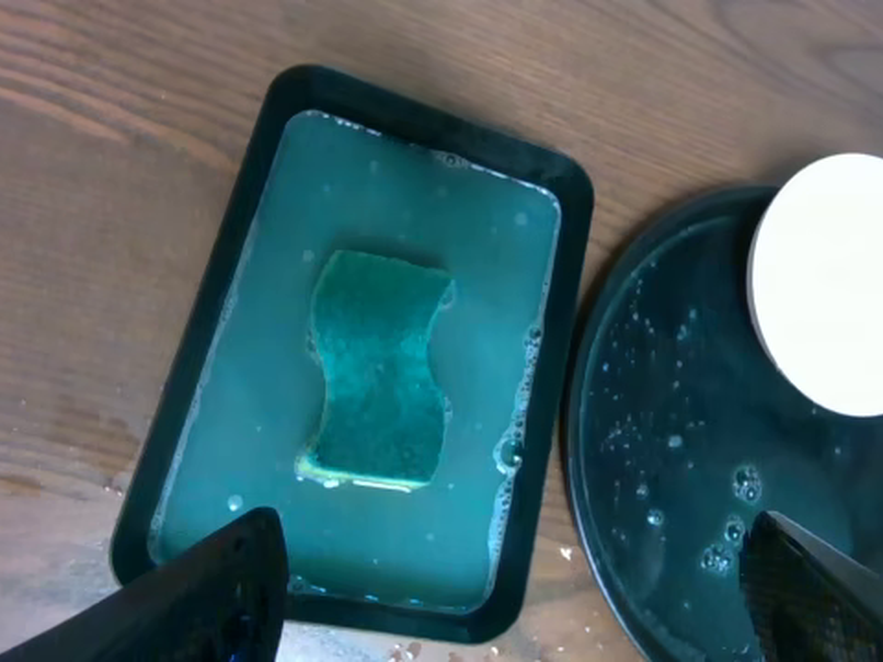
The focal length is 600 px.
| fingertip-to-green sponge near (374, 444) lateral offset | 7.1 centimeters left |
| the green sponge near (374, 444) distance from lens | 30.5 centimeters |
